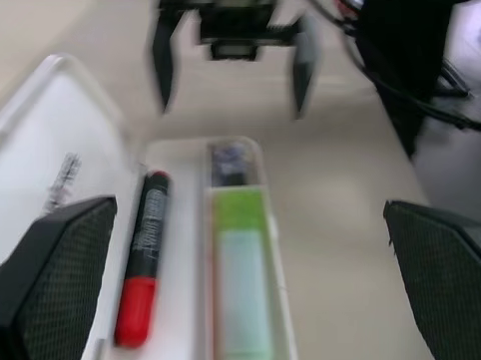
Query: What's the grasp width for the red marker?
Result: approximately 17 mm
